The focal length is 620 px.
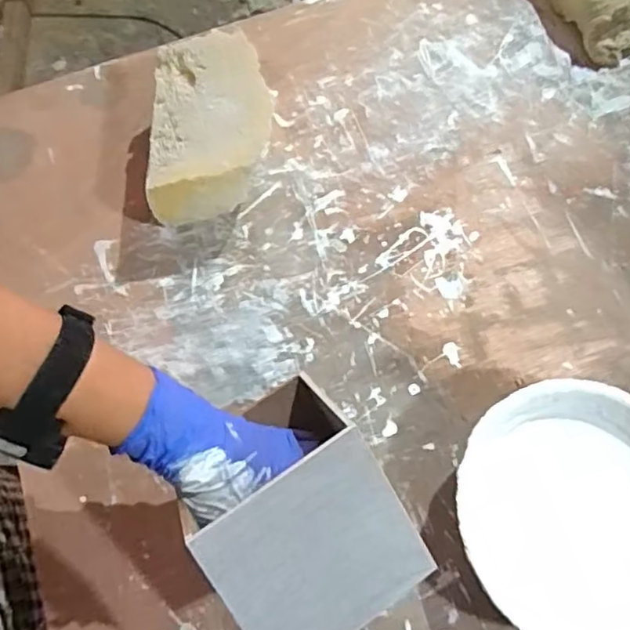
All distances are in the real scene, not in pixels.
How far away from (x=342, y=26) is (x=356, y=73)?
0.056 m

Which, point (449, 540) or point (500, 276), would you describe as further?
point (500, 276)

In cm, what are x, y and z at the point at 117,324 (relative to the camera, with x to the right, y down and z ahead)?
(-16.7, 0.5, 52.9)

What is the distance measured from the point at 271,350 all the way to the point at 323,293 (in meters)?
0.066

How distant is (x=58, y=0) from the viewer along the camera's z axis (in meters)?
1.491

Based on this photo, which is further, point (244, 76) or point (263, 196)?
point (263, 196)

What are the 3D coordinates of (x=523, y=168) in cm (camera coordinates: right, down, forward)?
(19.8, -14.0, 57.5)

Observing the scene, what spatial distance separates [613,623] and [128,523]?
0.341 meters

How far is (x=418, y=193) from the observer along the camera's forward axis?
0.564 m

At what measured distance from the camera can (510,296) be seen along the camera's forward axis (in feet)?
1.783

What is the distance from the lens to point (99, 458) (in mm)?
505

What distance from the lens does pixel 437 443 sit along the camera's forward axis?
0.511 meters

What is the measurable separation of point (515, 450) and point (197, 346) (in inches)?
10.29

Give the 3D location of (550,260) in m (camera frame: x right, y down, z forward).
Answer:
(0.210, -0.051, 0.553)

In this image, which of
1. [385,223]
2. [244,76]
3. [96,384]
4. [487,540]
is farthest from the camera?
[385,223]

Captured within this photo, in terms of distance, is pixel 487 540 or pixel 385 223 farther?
pixel 385 223

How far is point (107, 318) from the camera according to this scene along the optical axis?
0.529m

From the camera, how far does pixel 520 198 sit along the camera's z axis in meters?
0.567

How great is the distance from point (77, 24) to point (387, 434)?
142.4cm

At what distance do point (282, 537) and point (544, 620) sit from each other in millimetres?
195

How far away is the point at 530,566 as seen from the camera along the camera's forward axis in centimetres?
44.8

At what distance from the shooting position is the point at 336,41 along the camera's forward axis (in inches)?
23.79

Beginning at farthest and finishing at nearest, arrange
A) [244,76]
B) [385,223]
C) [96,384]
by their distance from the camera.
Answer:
1. [385,223]
2. [244,76]
3. [96,384]
